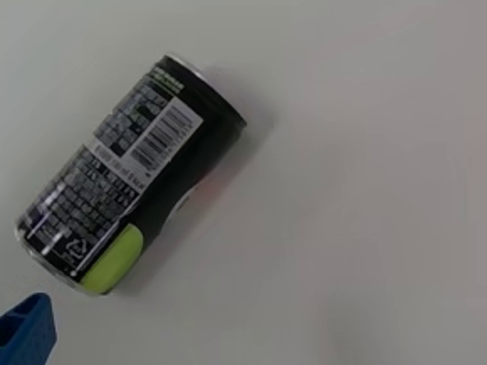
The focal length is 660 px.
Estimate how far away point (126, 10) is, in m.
0.376
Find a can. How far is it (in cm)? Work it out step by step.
Position in the image: (133, 174)
Edge pixels: (51, 271), (211, 87)
Span in pixels = sqrt((211 - 51)^2 + (271 - 87)^2) = 244 px
Actual span ≈ 10.2 cm
Distance = focal length * actual span / span in pixels = 660 * 10.2 / 244 = 27.6 cm
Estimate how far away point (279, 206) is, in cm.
31.3
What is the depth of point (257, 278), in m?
0.302
